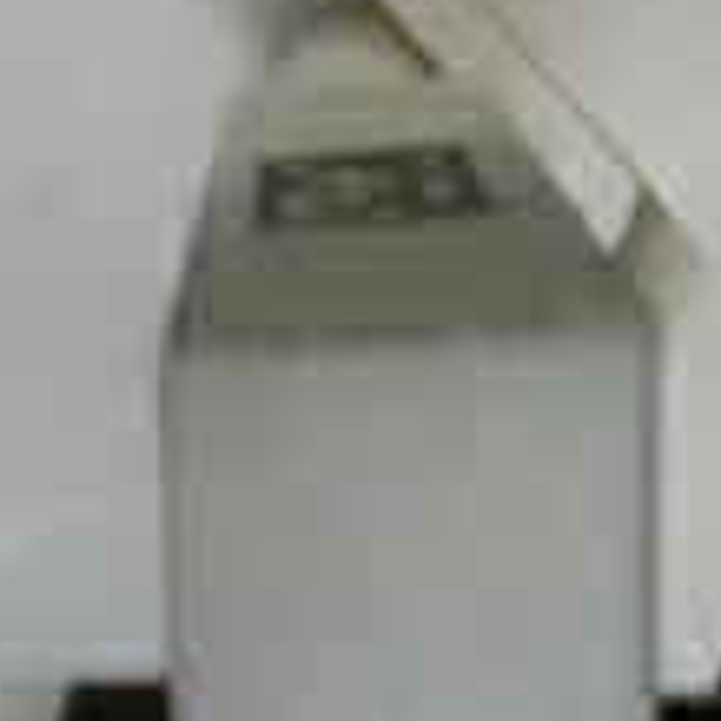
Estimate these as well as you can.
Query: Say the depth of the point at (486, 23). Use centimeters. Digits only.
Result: 12.5
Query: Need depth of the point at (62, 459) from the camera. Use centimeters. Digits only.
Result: 15.9
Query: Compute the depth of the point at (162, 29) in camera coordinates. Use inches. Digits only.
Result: 5.9
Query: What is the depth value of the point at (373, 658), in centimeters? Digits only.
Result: 6.4
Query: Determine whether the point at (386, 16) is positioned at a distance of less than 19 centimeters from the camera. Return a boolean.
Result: True
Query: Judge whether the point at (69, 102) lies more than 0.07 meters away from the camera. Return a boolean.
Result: True
